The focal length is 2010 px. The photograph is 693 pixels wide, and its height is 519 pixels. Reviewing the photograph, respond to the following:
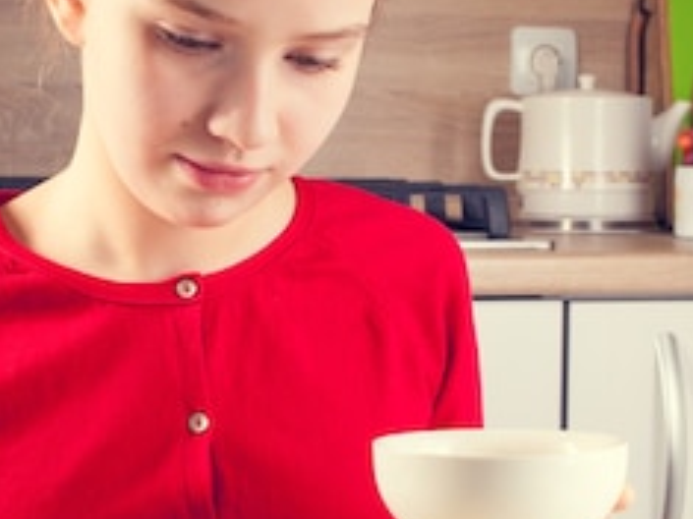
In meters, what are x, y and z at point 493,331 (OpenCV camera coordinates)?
(0.16, 0.08, 2.21)

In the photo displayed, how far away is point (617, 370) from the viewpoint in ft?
7.41

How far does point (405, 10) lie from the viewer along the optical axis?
109 inches

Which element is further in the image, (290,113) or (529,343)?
(529,343)

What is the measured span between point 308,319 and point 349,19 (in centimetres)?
30

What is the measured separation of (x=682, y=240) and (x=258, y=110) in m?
1.61

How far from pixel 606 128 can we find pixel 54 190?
149cm

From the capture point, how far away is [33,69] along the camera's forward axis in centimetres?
262

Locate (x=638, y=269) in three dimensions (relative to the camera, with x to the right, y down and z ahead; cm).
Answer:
(33, 1, 225)

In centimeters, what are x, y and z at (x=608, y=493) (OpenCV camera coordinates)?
(11, 9, 81)

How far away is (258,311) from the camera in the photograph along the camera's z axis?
48.7 inches

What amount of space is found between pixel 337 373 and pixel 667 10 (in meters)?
1.66

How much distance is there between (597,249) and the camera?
229 centimetres

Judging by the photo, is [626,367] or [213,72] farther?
[626,367]

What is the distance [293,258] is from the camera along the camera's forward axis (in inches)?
50.2

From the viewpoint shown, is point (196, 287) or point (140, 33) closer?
point (140, 33)

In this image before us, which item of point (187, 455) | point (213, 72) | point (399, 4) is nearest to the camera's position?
point (213, 72)

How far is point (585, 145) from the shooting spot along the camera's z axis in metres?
2.64

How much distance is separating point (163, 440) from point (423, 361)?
8.0 inches

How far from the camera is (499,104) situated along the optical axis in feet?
8.87

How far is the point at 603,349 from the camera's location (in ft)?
7.38

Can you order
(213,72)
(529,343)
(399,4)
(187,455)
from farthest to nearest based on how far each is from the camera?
(399,4) > (529,343) > (187,455) > (213,72)

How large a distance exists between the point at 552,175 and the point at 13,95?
0.71m
